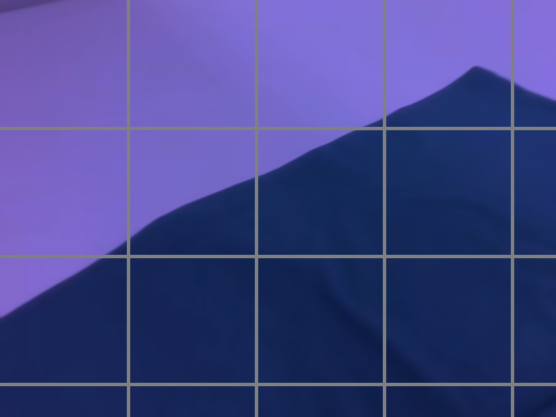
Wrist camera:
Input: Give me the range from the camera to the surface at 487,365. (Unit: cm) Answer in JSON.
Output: {"value_cm": 33.5}
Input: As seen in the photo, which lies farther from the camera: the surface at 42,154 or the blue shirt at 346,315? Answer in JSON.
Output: {"value": "surface at 42,154"}
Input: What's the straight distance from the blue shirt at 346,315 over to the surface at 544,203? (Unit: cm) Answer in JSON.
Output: {"value_cm": 17.6}
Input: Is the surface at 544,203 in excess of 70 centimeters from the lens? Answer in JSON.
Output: {"value": false}
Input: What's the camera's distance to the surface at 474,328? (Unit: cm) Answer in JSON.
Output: {"value_cm": 35.5}
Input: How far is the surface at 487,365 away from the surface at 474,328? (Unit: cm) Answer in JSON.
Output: {"value_cm": 2.5}
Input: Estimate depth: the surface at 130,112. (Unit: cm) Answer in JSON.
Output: {"value_cm": 55.2}
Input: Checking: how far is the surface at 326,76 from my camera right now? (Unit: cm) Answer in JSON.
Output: {"value_cm": 60.3}
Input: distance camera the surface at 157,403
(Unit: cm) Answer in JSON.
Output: {"value_cm": 31.5}
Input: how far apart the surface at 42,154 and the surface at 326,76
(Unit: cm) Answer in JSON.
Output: {"value_cm": 26.4}
